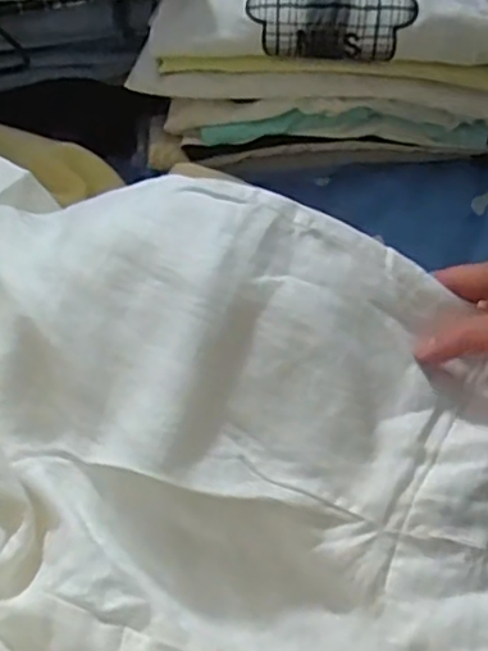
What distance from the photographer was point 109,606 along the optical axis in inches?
13.63

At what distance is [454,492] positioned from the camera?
350 mm

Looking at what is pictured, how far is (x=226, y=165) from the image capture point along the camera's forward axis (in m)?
0.605

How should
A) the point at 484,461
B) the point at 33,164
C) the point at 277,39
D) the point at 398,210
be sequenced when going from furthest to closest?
1. the point at 398,210
2. the point at 33,164
3. the point at 277,39
4. the point at 484,461

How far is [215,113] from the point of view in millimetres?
567

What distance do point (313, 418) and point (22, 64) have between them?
39.0 cm

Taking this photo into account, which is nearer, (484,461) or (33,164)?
(484,461)

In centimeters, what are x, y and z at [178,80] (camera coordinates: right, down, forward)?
(-5.0, -18.8, 54.7)

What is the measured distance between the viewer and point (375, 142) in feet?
1.984

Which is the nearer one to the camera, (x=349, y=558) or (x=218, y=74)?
(x=349, y=558)

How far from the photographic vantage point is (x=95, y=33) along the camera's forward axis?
55.4 centimetres

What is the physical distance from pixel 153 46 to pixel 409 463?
349 mm

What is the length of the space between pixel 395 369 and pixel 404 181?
0.993 ft

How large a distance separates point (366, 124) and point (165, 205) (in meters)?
0.244

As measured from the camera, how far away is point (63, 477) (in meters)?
0.395

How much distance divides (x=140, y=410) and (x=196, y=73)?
0.954 feet

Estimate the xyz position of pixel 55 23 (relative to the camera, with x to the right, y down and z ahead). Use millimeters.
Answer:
(-146, -234, 543)

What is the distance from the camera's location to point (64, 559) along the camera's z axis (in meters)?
0.361

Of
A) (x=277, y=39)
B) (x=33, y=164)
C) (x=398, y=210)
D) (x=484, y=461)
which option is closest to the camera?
(x=484, y=461)

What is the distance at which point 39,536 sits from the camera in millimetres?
384

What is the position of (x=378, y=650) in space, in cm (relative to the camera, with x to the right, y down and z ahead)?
(5.8, 14.1, 34.5)

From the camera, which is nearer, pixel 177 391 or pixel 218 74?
pixel 177 391

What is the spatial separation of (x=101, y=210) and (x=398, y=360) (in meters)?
0.183
